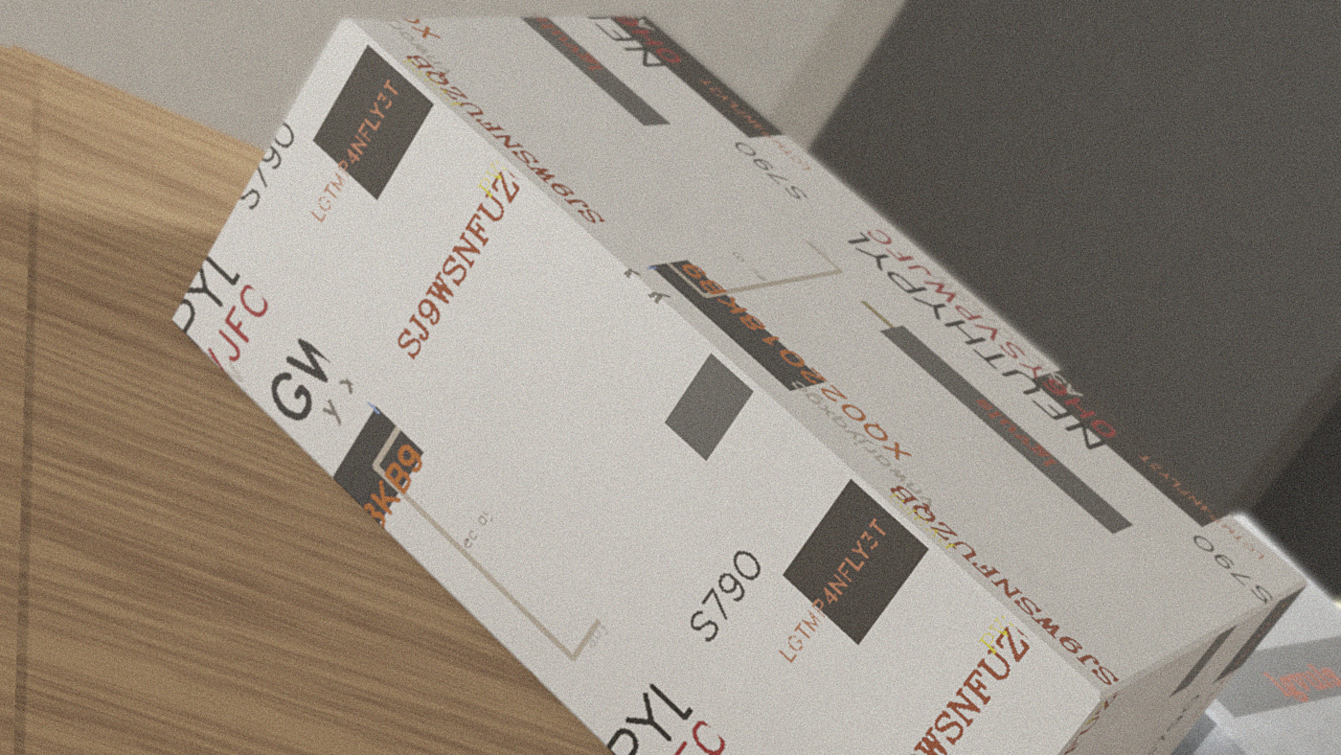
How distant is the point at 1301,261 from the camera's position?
7.316ft

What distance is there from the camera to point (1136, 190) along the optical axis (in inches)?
90.04

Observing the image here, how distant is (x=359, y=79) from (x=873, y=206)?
1964 mm

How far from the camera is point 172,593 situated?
41.4cm

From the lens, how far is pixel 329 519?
1.487 ft

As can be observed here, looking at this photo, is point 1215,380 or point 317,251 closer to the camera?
point 317,251

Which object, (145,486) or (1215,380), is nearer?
(145,486)

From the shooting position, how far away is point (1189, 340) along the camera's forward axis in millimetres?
2283

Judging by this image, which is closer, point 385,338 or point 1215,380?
point 385,338

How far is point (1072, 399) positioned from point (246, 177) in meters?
0.16

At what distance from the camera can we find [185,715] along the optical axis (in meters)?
0.39

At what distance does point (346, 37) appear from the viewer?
1.482 feet

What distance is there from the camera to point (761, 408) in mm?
421

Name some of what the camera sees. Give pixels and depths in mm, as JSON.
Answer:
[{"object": "box", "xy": [706, 415], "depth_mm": 426}]

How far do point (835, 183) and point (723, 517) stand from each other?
10.4 cm

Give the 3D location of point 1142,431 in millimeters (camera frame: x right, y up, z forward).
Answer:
(381, -44, 2312)

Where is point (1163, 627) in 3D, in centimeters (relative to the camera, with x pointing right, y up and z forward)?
(7.4, -3.8, 43.0)

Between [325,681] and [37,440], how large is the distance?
5.7 cm
